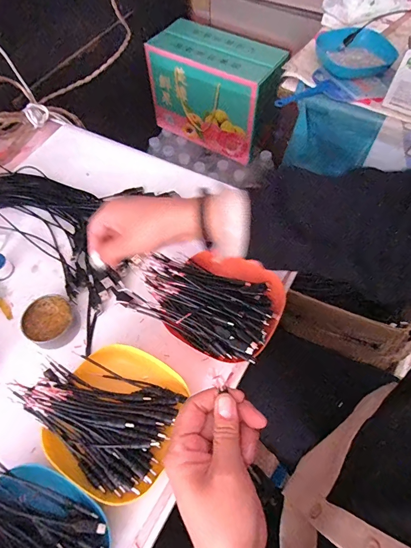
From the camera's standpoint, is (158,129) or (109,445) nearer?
(109,445)

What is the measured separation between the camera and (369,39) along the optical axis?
26.64 inches

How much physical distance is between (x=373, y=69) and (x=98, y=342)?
2.211ft

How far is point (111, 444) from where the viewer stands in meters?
0.349

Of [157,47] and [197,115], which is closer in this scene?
[157,47]

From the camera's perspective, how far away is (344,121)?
24.63 inches

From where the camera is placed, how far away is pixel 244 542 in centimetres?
22.9

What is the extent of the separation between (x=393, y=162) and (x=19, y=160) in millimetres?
662

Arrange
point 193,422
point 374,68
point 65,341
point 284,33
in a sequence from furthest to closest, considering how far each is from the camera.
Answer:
point 284,33 → point 374,68 → point 65,341 → point 193,422

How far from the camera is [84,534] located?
1.044ft

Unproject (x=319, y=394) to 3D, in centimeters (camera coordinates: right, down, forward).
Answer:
(14.7, 15.4, 44.6)

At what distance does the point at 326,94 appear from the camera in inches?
24.79

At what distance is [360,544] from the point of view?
234 millimetres

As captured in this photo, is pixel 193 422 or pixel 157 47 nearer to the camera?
pixel 193 422

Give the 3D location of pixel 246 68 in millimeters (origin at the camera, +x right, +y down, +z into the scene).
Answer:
(95, -480, 808)

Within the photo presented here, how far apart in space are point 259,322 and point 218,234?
128 millimetres

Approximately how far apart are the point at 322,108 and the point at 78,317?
0.554 meters

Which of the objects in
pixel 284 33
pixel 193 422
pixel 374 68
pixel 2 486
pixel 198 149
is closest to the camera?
pixel 193 422

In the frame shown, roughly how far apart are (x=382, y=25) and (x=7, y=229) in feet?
2.646

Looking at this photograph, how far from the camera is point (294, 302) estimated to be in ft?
2.222

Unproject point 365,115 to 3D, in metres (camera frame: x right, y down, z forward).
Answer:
(0.280, -0.278, 0.607)

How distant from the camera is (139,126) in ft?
3.323

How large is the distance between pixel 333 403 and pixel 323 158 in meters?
0.485
